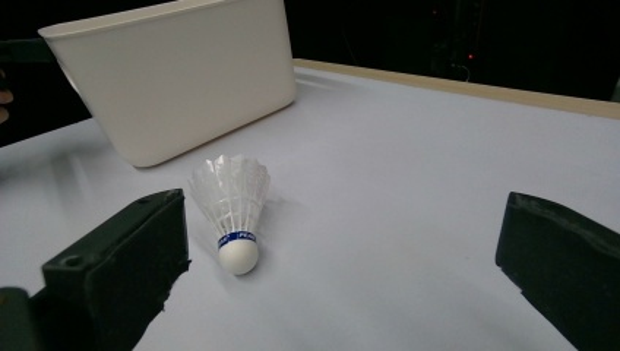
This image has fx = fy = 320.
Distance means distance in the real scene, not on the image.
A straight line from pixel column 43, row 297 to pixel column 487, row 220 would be 23.6 cm long.
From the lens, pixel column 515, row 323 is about 15.9 cm away.
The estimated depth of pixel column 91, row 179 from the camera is 36.6 cm.
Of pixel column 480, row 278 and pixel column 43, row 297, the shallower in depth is pixel column 43, row 297.
